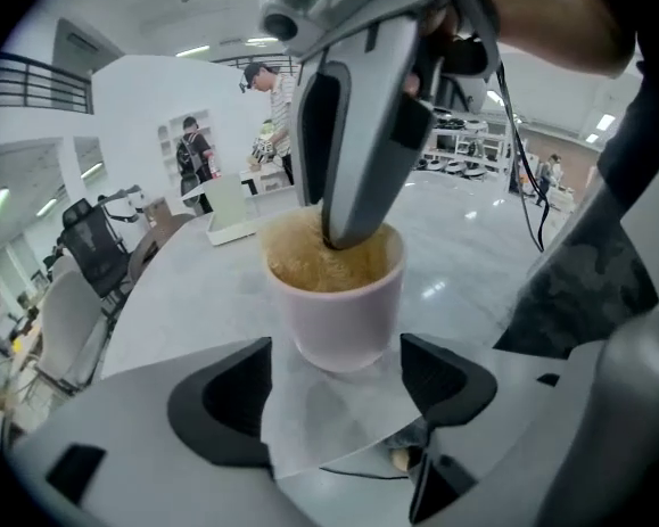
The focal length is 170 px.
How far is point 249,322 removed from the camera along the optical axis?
6.42 inches

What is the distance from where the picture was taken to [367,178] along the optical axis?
74 mm

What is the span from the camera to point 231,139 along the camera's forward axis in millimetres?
2266

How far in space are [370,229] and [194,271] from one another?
29.1 centimetres

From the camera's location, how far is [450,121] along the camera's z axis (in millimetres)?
2035

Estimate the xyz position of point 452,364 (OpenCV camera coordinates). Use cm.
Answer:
(3.5, 3.0, 4.0)

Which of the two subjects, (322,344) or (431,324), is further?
(431,324)

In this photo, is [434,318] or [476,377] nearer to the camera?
[476,377]

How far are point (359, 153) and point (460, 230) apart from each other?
0.984ft

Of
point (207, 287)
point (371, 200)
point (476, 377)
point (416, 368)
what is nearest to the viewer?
point (476, 377)

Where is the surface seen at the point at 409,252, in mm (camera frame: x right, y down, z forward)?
(113, -16, 229)

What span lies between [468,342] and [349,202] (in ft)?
0.509

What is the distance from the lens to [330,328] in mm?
101

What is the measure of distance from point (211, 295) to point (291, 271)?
163mm

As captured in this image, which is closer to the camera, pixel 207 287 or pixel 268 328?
pixel 268 328

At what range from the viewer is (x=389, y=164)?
0.236ft

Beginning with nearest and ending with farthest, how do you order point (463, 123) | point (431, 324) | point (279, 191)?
1. point (431, 324)
2. point (279, 191)
3. point (463, 123)

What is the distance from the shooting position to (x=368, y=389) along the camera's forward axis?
107mm

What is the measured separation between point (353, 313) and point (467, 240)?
266 mm

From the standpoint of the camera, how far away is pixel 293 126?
102mm

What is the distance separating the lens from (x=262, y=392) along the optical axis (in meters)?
0.055

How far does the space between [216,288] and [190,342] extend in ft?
0.261

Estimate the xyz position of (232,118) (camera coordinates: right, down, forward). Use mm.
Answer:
(-1636, -2355, 2102)
